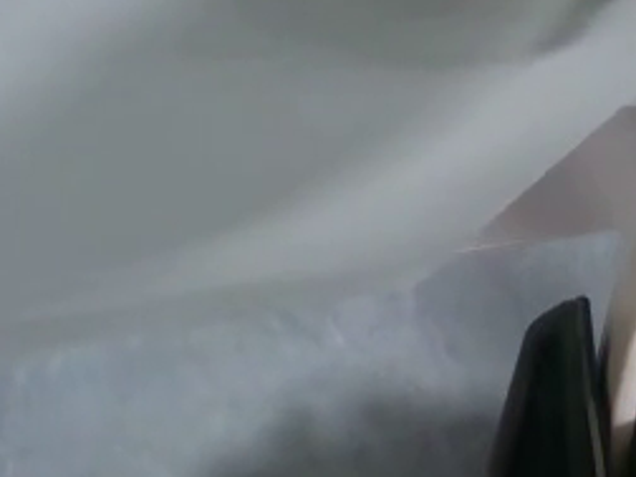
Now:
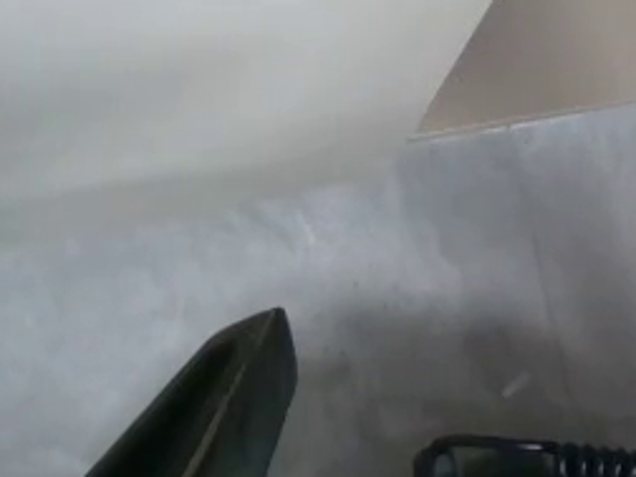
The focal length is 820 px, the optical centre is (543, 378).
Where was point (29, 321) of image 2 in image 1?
[93, 410]
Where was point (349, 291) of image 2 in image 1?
[369, 385]
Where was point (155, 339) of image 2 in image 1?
[202, 426]
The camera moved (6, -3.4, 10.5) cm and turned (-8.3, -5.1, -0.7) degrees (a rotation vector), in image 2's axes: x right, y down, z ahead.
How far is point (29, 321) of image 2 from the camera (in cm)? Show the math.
Match in image 1: (93, 410)
Lens distortion: too large to triangulate
Depth ≈ 56.4 cm
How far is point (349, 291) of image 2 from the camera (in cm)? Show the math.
Match in image 1: (369, 385)
Lens distortion: small
Without the rotation = (369, 385) rotated by (8.3, 5.1, 0.7) degrees = (444, 265)
Shift in x = 444 − 349 = 95 px
Pixels from centre = 444 − 543 = -99 px
Depth = (focal length × move right − pixels from centre × move ahead) ÷ shift = (820 × 6 − (-99) × 10.5) ÷ 95 = (4920 − (-1039.5)) ÷ 95 = 5959.5 ÷ 95 = 62.7 cm
